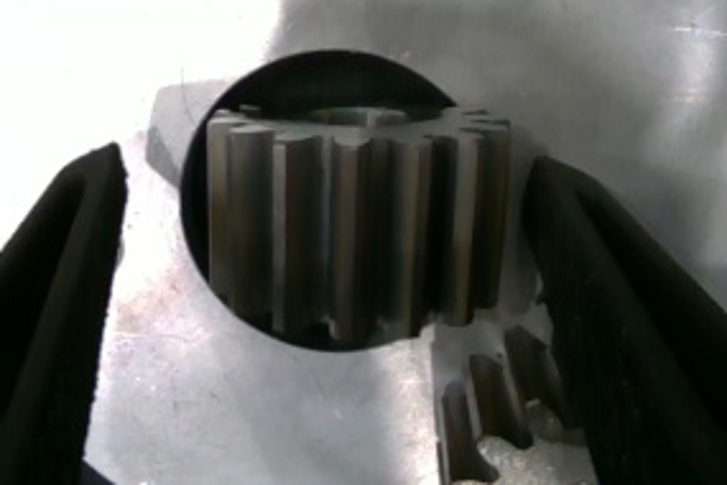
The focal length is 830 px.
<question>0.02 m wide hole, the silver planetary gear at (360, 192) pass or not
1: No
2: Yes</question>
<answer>1</answer>
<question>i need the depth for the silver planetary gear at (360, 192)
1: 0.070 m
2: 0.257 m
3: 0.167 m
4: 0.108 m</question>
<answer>4</answer>
